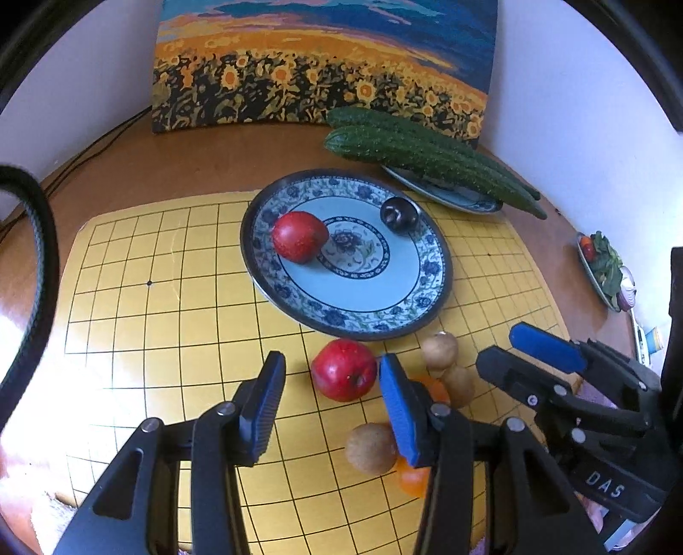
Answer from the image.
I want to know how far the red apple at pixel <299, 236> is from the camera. 141mm
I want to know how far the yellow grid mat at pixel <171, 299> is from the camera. 138mm
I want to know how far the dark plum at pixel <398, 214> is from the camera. 178mm
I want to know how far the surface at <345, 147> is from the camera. 195mm
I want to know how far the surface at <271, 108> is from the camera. 259mm
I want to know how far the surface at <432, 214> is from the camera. 229mm
